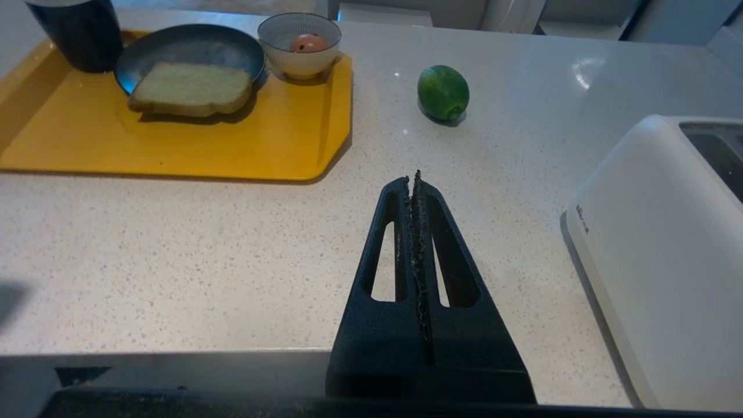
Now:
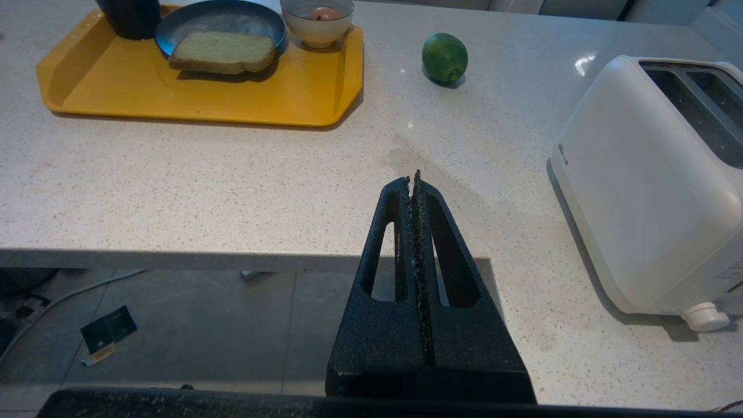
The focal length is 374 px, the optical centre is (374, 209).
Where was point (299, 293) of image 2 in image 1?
hidden
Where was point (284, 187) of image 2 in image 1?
[259, 260]
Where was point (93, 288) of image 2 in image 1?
hidden
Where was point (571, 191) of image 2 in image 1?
[592, 263]
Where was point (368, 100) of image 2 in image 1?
[358, 144]
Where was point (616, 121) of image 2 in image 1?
[652, 196]
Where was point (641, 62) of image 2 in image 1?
[681, 125]
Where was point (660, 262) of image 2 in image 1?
[718, 388]
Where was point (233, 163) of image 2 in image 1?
[199, 229]
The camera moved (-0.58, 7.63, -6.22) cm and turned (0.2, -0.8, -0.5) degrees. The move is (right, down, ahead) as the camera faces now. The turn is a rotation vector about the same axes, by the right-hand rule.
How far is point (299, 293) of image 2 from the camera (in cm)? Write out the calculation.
Match in image 1: hidden, so can't triangulate
Depth by eye ~ 127.7 cm
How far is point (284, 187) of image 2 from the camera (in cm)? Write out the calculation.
Match in image 1: (259, 260)
Lens distortion: small
Corrected for the turn = (259, 260) rotated by (-0.2, 0.8, 0.5) degrees = (264, 260)
Disparity in y = 260 - 187 = 73 px
Pixels from centre = 260 - 209 = 51 px
Depth = (focal length * move down - pixels from centre * move ahead) / disparity = (374 * 7.63 - 51 * (-6.22)) / 73 = (2853.62 - (-317.22)) / 73 = 3170.84 / 73 = 43.4 cm
